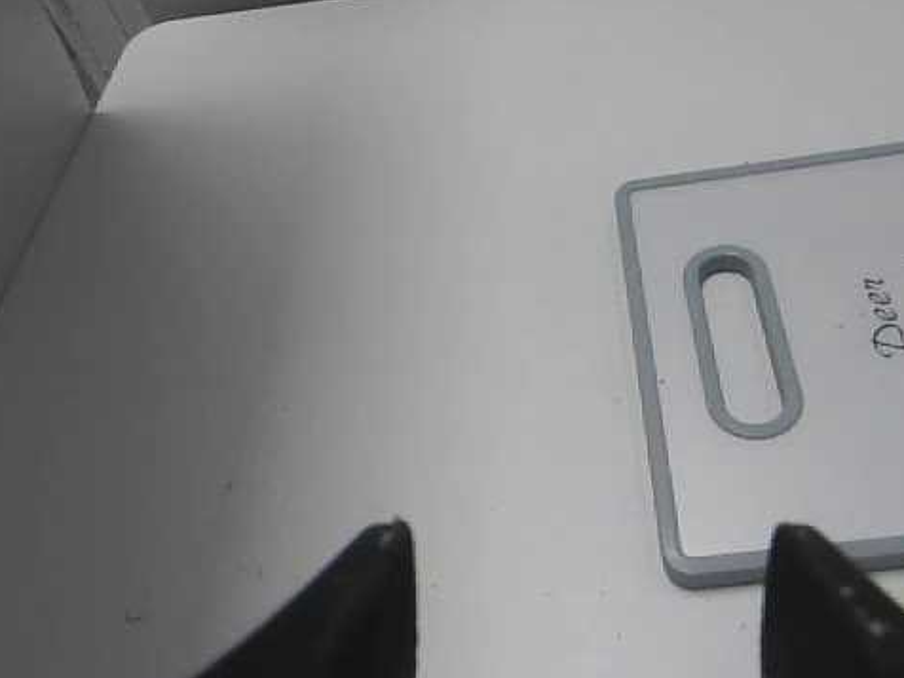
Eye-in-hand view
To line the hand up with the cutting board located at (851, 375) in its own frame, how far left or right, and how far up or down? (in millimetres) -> right 116 / down 79
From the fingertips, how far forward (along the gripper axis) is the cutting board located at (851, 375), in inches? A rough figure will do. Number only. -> 10
